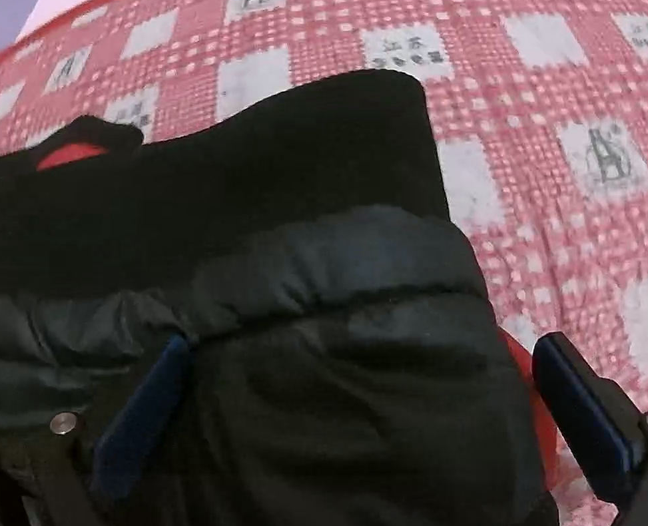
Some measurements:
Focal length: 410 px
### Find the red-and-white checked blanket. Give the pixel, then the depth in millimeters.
(647, 100), 154 millimetres

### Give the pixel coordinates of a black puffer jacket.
(280, 180)

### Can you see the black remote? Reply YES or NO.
NO

